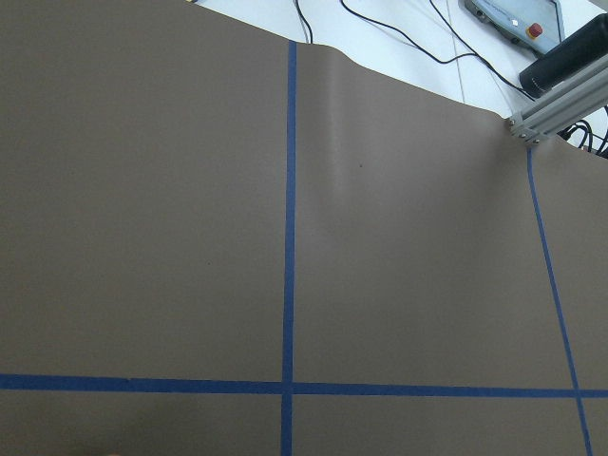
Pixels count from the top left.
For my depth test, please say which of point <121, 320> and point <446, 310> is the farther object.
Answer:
point <446, 310>
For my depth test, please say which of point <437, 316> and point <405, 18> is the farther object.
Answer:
point <405, 18>
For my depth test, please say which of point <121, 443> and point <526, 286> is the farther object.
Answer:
point <526, 286>
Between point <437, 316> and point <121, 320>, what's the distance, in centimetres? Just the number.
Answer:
32.9
